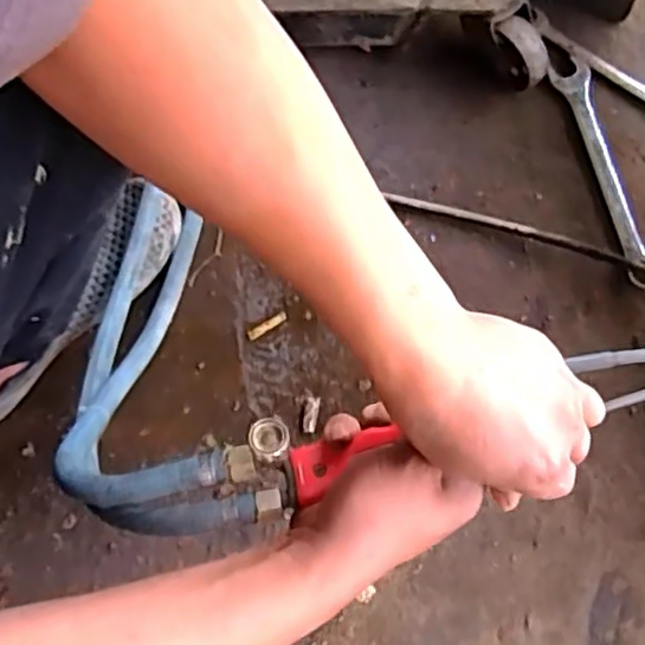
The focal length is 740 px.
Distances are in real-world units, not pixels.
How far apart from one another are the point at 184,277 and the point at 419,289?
1.271ft

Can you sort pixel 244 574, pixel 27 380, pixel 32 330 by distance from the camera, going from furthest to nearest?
pixel 27 380 > pixel 32 330 > pixel 244 574

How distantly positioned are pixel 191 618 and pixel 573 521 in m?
0.351

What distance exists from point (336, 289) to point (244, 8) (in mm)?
119

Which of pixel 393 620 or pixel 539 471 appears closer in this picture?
pixel 539 471

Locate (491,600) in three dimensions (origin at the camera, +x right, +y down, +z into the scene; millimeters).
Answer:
(139, 227, 592)

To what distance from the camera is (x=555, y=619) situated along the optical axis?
584mm

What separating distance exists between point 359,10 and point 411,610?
21.07 inches

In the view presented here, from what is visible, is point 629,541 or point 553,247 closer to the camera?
point 629,541

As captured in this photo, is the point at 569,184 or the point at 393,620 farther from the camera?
the point at 569,184

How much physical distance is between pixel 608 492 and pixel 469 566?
0.133m

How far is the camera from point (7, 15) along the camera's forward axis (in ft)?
0.775

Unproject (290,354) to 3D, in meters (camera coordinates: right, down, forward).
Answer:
(-0.027, 0.029, 0.676)

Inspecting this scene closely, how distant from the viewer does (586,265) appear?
26.02 inches

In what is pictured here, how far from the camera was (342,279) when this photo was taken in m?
0.324

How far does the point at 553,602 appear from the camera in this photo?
587 millimetres

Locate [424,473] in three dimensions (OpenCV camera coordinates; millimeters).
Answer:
(55, 81, 392)

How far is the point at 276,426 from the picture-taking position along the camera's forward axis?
16.44 inches

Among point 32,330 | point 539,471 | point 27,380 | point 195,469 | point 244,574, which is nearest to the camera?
point 539,471

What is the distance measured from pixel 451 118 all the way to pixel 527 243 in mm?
151

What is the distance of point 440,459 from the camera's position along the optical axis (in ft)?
1.203

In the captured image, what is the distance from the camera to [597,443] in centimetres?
60.5

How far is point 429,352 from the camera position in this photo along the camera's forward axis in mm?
341
